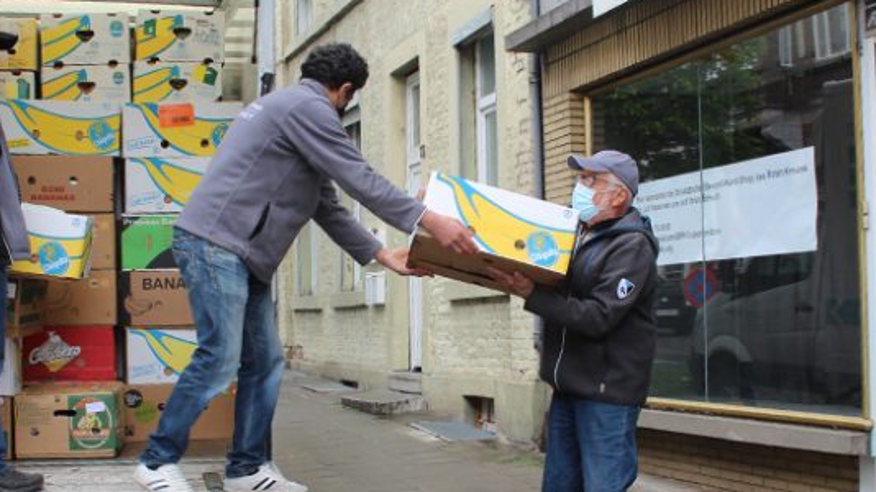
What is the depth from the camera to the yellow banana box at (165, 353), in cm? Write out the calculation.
Edges: (124, 346), (196, 346)
Physical size across the line of sight ≈ 31.7 cm
Size in pixels = 196 - 124 = 72 px
Focal length ≈ 1320 px
Distance = focal length * physical size / size in pixels = 1320 * 31.7 / 72 = 581.2 cm
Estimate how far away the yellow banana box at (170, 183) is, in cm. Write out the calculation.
Edges: (124, 167), (207, 167)
Physical size across the line of sight ≈ 37.3 cm
Size in pixels = 207 - 124 = 83 px
Distance = focal length * physical size / size in pixels = 1320 * 37.3 / 83 = 593.2 cm
